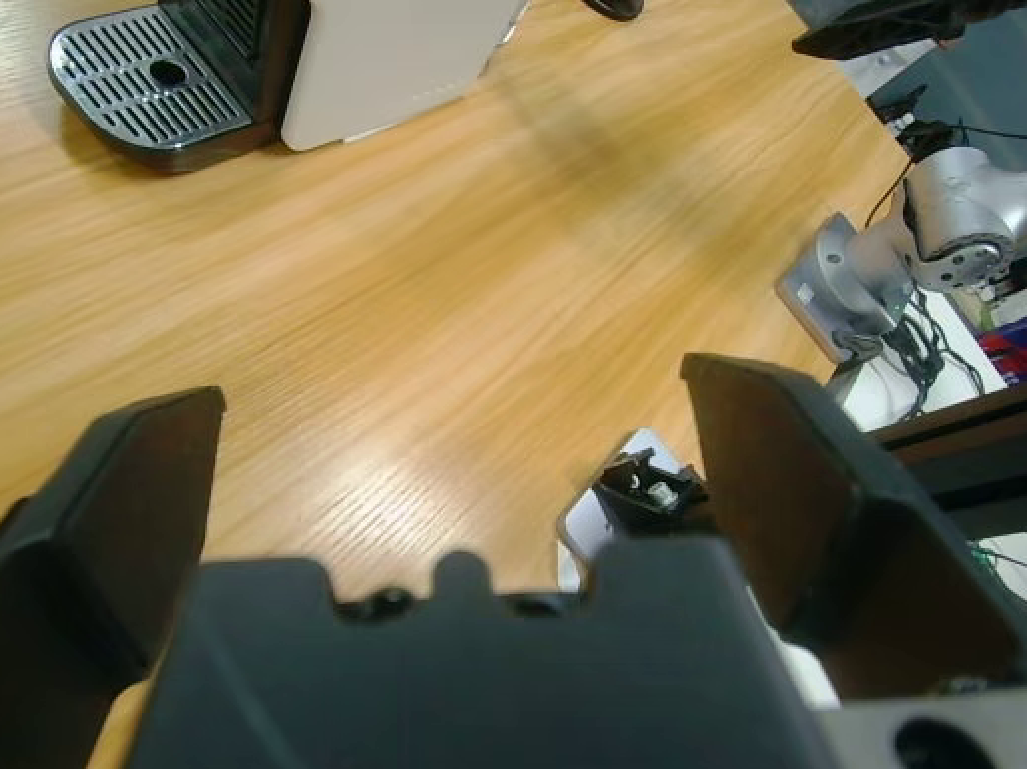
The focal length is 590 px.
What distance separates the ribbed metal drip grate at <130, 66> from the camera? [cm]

About 29.9 centimetres from the camera.

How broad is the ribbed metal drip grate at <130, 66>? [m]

About 0.081 metres across.

